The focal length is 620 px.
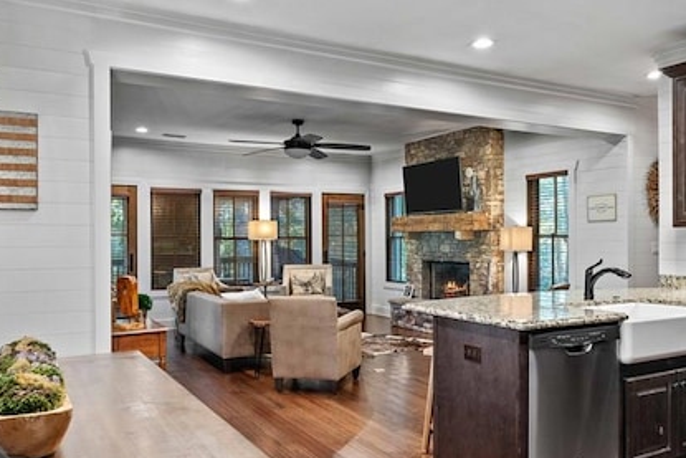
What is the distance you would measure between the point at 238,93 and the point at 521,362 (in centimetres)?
289

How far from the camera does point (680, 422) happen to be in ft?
10.8

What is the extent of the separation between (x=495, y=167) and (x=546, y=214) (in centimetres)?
90

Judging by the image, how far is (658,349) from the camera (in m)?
3.10

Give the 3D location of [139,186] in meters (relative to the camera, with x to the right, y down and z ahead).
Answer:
(-3.11, -0.65, 9.54)

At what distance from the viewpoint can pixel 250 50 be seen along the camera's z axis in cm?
442

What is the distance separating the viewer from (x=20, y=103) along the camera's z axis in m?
3.69

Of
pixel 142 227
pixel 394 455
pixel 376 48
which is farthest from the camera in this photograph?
pixel 142 227

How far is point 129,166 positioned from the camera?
947 centimetres

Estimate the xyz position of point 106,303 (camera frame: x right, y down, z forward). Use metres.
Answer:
(-1.48, 0.47, 3.88)

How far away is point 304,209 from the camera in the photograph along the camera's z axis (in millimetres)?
10894

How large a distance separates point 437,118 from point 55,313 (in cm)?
345

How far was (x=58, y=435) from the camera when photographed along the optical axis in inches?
53.7

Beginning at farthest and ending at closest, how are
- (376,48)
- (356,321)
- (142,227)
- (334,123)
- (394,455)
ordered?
1. (142,227)
2. (334,123)
3. (356,321)
4. (376,48)
5. (394,455)

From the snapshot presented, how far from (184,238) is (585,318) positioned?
7923mm

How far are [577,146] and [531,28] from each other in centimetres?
334

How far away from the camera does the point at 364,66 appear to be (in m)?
4.88

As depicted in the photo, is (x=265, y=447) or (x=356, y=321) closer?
(x=265, y=447)

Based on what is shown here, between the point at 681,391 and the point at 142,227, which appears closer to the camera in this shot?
the point at 681,391

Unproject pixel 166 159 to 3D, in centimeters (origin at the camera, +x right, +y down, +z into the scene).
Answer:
(-277, -108, 976)

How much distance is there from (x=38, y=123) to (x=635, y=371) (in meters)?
3.63

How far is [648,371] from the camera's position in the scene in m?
3.13
